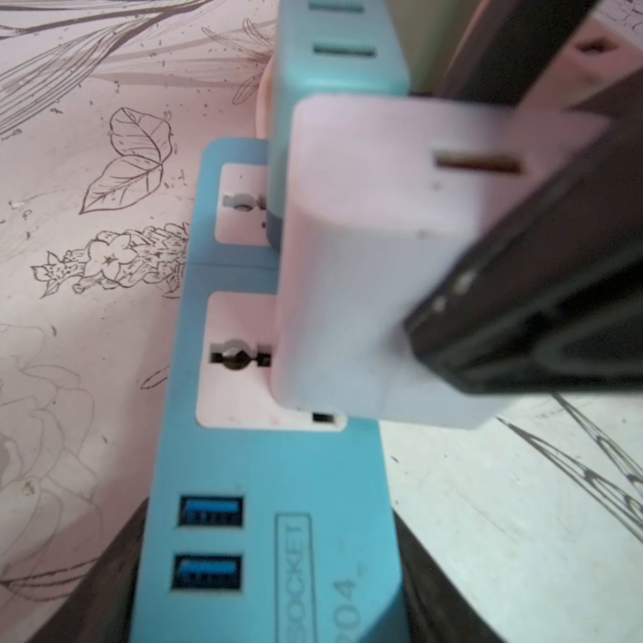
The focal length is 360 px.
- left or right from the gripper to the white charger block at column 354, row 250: right
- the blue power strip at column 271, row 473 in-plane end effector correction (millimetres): right 0, up 31
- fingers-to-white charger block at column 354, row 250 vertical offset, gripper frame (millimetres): up 74
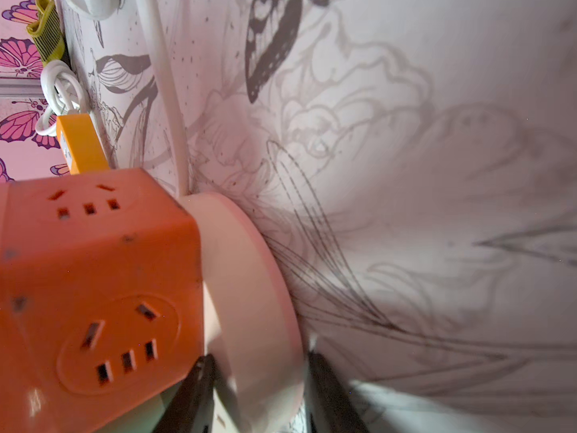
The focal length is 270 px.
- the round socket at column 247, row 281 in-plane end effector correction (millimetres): left 5, up 29
